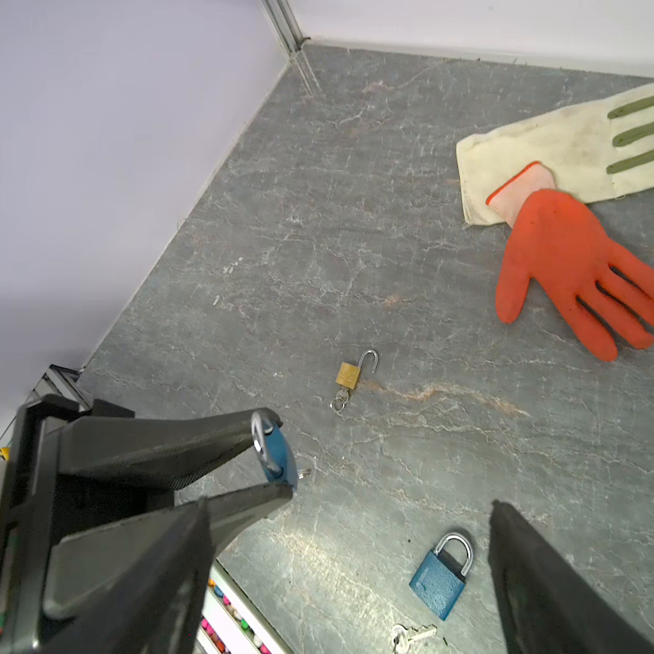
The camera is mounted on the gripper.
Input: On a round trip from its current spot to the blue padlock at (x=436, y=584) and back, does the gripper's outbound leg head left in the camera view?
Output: no
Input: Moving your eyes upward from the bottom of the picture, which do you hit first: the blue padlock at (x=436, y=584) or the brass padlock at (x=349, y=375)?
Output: the blue padlock
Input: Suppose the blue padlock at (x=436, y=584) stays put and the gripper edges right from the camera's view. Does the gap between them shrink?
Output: yes
